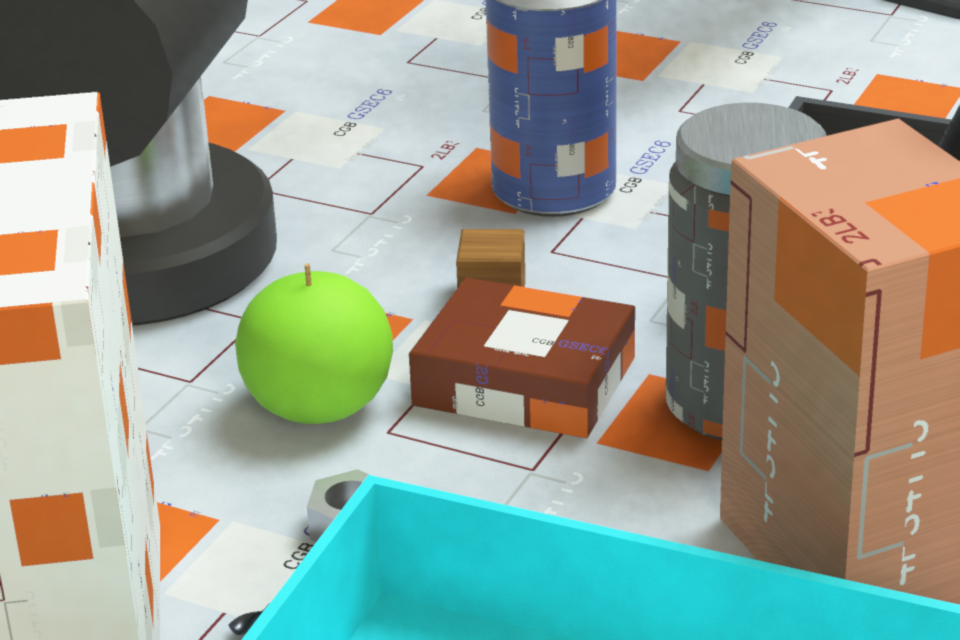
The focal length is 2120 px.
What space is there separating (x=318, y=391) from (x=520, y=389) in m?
0.09

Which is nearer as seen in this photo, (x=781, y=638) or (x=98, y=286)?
(x=98, y=286)

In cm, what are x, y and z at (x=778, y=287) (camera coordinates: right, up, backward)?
(11.0, 1.2, -78.1)

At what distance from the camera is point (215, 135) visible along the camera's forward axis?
1198mm

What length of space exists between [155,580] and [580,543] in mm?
170

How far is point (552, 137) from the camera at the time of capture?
1.08 metres

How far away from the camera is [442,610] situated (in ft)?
2.72

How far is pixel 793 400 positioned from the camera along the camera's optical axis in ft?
2.60

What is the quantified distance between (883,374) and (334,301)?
269 millimetres

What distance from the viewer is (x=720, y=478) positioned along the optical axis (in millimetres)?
903

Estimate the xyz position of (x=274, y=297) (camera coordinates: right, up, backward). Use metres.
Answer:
(-0.089, 0.010, -0.923)

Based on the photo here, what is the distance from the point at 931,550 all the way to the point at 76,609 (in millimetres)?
318

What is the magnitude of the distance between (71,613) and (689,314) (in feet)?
1.01

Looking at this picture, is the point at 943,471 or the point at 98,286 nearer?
the point at 98,286

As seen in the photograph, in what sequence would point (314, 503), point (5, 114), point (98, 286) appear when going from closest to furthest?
1. point (98, 286)
2. point (5, 114)
3. point (314, 503)

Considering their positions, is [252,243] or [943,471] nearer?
[943,471]

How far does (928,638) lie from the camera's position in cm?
74.6

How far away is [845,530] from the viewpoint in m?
0.78

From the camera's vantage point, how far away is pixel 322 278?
93.2 centimetres

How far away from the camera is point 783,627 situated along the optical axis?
2.524 ft

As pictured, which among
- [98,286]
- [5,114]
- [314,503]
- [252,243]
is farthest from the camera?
[252,243]

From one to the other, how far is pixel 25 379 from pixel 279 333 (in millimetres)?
253

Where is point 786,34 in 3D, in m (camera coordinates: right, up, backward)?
(0.186, 0.173, -1.290)
